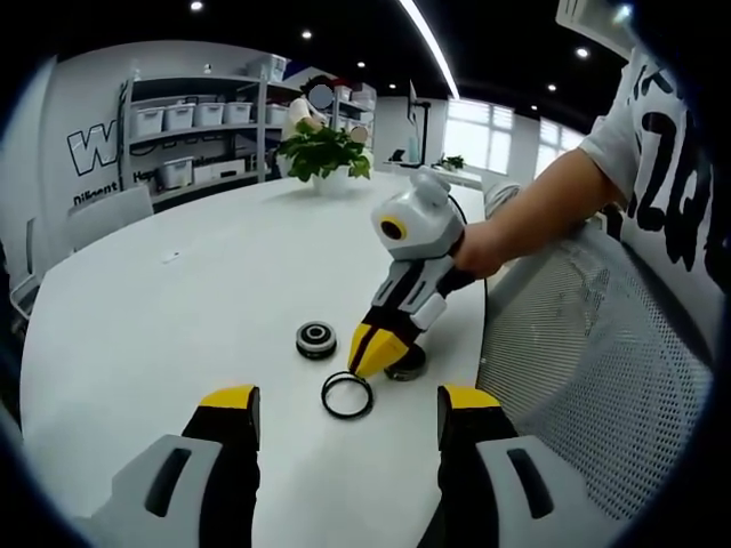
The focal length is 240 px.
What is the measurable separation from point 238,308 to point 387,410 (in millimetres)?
228

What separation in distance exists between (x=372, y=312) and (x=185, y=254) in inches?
17.36

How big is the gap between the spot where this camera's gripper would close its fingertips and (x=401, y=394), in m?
0.110

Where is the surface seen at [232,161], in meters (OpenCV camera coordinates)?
(-1.366, -1.258, 2.137)

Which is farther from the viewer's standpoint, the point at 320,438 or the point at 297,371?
the point at 297,371

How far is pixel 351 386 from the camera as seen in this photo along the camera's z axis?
21.2 cm

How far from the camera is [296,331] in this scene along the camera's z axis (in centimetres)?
27.1

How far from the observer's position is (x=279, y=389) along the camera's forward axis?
0.658ft

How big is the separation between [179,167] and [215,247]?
6.421ft

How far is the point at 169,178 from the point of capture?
60.34 inches

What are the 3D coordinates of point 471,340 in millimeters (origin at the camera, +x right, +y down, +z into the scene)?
(139, 78, 271)

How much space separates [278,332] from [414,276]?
165mm

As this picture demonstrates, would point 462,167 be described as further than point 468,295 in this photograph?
Yes

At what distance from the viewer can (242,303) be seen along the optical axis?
307mm

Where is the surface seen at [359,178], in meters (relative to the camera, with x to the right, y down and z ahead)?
(0.000, -0.614, 1.410)

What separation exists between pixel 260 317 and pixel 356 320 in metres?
0.121

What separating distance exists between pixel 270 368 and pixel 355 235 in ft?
1.257

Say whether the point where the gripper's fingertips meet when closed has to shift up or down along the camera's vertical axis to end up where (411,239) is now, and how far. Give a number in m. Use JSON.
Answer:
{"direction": "up", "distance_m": 0.094}

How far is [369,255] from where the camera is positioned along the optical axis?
0.460 meters

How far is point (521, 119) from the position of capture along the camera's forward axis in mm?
3491

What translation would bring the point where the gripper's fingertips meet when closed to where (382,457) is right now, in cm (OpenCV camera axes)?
(1.4, 8.2, 3.6)

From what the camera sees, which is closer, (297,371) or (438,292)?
(438,292)

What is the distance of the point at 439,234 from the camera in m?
0.200

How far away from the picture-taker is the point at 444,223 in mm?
203

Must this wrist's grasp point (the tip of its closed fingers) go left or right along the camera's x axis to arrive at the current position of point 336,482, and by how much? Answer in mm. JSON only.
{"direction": "left", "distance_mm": 20}

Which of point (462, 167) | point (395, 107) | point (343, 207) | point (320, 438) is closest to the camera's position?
point (320, 438)

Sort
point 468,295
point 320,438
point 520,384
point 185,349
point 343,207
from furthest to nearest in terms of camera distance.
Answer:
1. point 343,207
2. point 468,295
3. point 185,349
4. point 520,384
5. point 320,438
